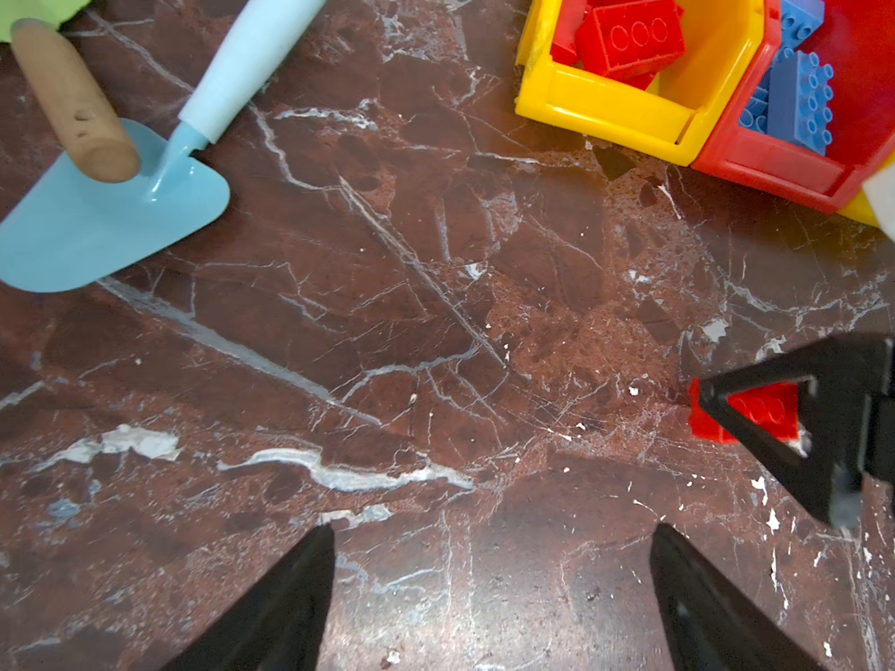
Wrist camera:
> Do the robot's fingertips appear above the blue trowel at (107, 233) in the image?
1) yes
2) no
2
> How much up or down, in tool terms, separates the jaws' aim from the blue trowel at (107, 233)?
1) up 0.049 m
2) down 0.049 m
1
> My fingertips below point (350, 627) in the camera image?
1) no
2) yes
1
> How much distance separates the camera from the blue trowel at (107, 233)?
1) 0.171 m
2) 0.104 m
1
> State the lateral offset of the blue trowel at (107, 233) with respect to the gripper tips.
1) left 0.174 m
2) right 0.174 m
1
